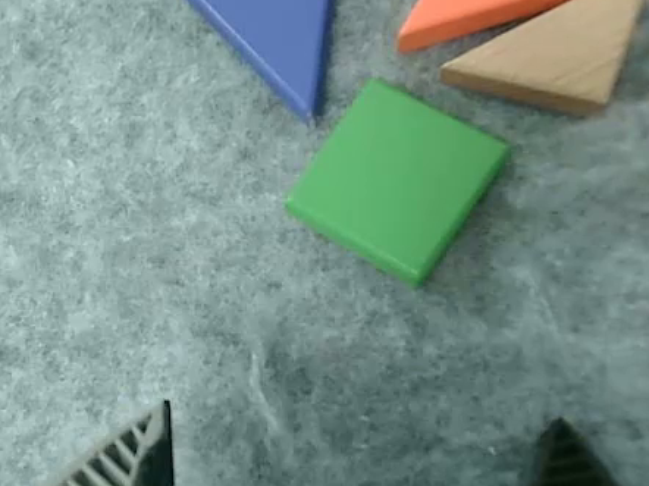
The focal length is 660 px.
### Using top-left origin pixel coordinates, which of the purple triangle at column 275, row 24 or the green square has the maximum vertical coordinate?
The green square.

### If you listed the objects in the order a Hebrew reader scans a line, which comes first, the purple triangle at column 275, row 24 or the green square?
The green square.

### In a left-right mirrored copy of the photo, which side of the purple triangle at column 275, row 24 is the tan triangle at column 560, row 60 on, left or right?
Left.

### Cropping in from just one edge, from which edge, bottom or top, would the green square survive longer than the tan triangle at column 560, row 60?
Top.

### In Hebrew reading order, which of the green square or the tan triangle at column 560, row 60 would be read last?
The green square.

